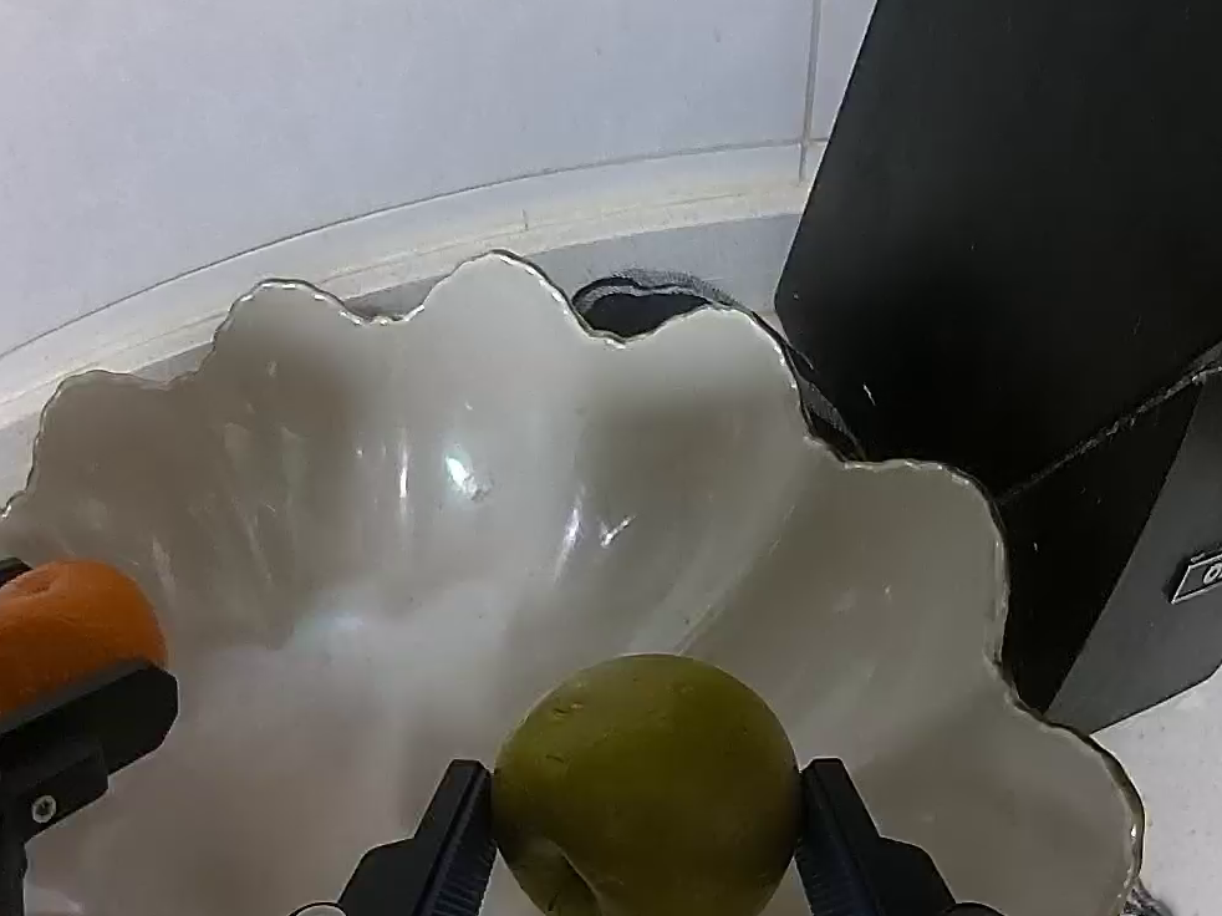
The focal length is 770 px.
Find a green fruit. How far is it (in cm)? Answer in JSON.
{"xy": [650, 783], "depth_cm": 10.0}
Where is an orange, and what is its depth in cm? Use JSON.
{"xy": [62, 620], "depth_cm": 11.2}
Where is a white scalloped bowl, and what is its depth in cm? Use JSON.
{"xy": [381, 530], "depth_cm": 19.4}
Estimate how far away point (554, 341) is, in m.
0.174
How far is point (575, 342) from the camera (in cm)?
17.3
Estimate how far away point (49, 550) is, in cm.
16.2
